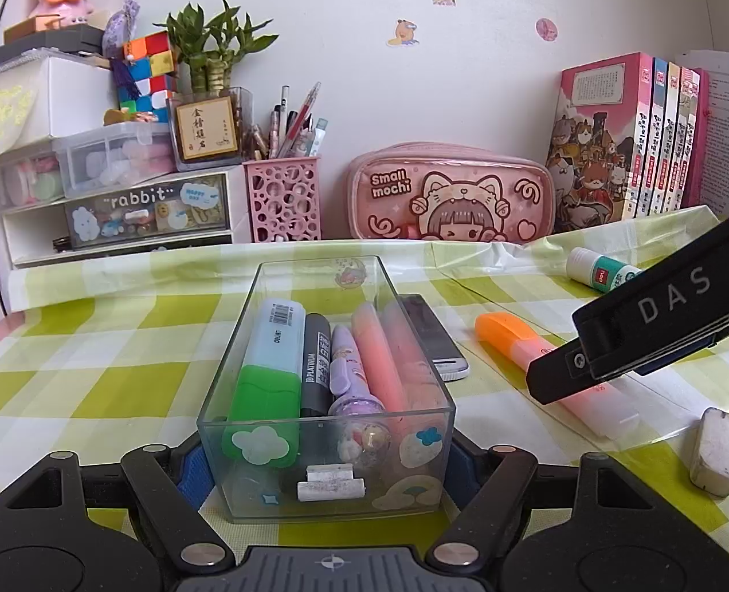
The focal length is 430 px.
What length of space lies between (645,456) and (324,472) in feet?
0.456

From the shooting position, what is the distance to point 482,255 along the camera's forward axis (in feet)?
1.283

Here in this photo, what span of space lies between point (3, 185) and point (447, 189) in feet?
1.400

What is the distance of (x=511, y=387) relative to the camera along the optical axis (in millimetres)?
206

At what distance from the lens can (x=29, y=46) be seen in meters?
0.235

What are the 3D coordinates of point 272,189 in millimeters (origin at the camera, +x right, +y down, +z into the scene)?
(-93, -110, 425)

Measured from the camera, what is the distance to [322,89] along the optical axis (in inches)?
17.78

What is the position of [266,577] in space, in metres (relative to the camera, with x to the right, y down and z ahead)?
(-0.014, 0.041, 0.052)

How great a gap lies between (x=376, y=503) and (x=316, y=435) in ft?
0.115

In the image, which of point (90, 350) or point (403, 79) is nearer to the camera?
point (90, 350)

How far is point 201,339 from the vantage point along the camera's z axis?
26.3cm

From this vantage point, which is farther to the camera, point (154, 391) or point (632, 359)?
point (154, 391)

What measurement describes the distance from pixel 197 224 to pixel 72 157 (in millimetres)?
127

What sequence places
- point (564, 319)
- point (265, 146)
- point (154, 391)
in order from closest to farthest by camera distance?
point (154, 391)
point (564, 319)
point (265, 146)

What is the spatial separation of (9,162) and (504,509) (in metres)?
0.413

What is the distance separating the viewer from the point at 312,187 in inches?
16.84

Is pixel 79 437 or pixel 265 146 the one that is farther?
pixel 265 146

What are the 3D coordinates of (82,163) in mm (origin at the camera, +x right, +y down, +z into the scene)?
(-229, -115, 286)

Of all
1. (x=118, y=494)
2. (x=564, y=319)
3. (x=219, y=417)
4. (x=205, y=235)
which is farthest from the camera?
(x=205, y=235)

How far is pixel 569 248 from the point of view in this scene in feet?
1.262

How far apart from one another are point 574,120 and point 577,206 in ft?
0.360

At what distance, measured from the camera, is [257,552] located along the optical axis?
0.057 metres

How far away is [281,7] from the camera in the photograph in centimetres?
40.7
